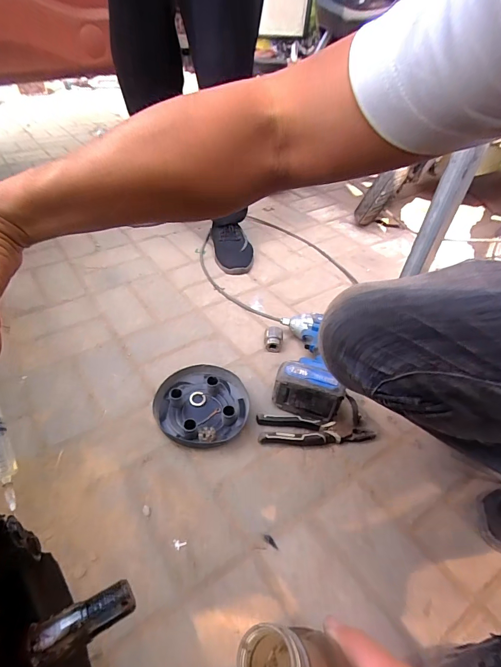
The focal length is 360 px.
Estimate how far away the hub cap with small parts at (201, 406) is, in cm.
64.4
